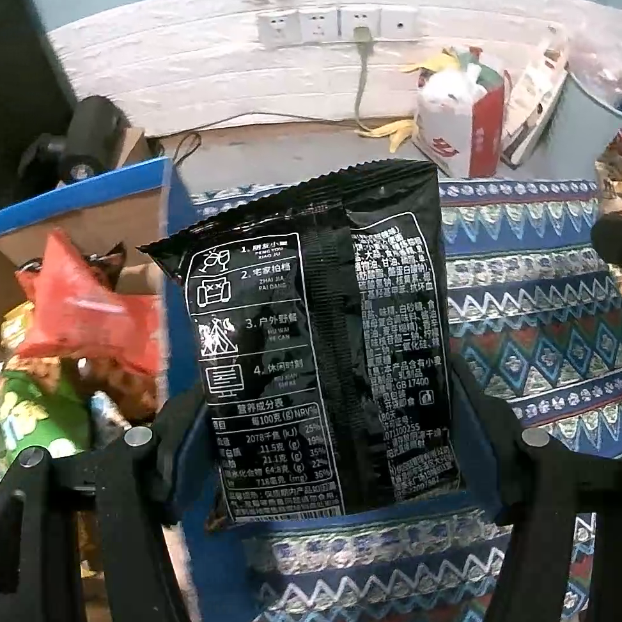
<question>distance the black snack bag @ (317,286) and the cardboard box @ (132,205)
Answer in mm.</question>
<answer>240 mm</answer>
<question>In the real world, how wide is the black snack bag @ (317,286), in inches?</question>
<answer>2.4 in</answer>
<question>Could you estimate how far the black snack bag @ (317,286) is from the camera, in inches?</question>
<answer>3.6 in</answer>
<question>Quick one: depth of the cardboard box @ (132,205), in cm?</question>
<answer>27.3 cm</answer>
